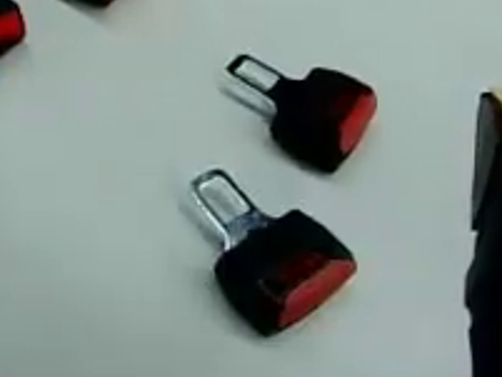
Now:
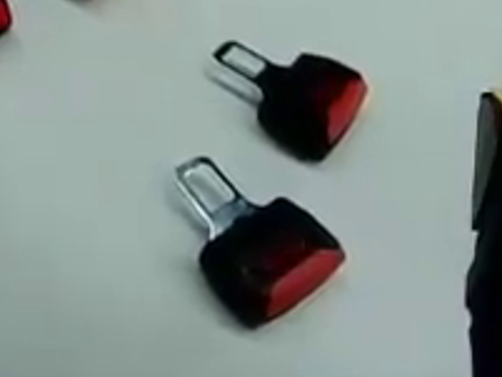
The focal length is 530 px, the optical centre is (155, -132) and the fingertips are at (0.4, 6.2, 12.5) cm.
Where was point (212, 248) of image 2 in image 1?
[227, 259]
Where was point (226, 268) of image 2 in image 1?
[241, 279]
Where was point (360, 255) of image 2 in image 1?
[370, 266]
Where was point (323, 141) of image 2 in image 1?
[335, 153]
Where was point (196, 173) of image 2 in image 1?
[210, 185]
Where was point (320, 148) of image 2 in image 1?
[333, 161]
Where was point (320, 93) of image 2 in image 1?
[335, 109]
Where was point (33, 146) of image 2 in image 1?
[48, 156]
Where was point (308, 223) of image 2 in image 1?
[321, 234]
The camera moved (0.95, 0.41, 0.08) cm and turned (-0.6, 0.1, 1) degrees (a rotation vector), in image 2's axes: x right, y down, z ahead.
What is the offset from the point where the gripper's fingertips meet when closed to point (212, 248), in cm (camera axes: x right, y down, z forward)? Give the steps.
Match in image 1: (227, 259)
Lens distortion: too large to triangulate
Depth ≈ 18.2 cm
Right of the camera ≈ 2.4 cm
Down from the camera ≈ 16.2 cm
Offset = (right, down, depth) - fingertips = (2.4, 16.2, 18.2) - (0.4, 6.2, 12.5) = (2.0, 10.0, 5.7) cm
Would closing now pinch that exact spot? no
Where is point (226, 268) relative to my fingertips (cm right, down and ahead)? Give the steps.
Match in image 1: (241, 279)
Lens distortion: too large to triangulate
Depth ≈ 17.1 cm
Right of the camera ≈ 2.9 cm
Down from the camera ≈ 16.5 cm
Offset = (right, down, depth) - fingertips = (2.9, 16.5, 17.1) - (0.4, 6.2, 12.5) = (2.5, 10.3, 4.6) cm
Would closing now pinch that exact spot? no
